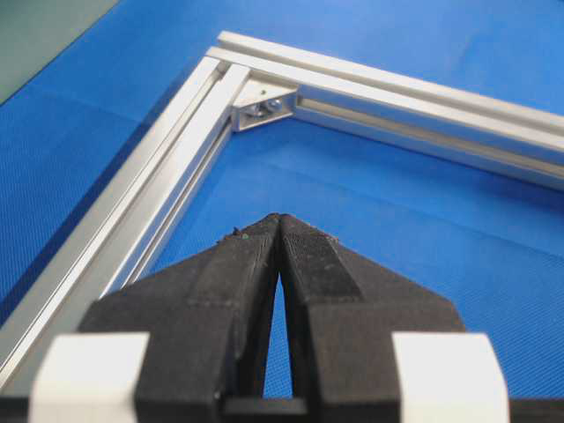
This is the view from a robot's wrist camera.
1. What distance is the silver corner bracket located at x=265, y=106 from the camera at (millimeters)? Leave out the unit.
278
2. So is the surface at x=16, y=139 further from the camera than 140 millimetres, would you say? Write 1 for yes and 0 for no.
1
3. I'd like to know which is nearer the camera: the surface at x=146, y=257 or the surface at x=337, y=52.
surface at x=146, y=257
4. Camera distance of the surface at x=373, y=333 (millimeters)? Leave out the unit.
69
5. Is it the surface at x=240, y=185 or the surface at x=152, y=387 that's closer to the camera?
surface at x=152, y=387
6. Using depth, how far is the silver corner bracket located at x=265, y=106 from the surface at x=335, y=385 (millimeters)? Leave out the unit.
227
